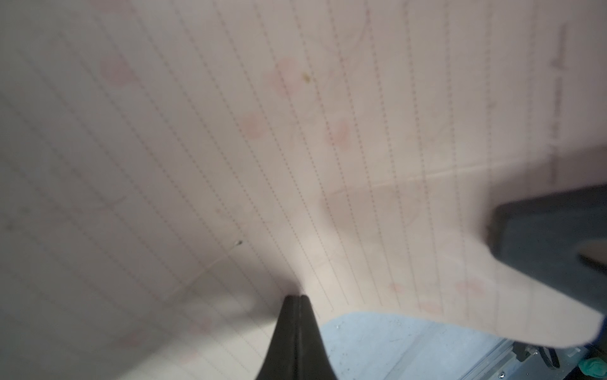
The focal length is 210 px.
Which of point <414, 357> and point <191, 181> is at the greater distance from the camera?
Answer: The farther one is point <414, 357>.
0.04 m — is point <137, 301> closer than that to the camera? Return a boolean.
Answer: false
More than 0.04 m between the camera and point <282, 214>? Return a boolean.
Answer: true
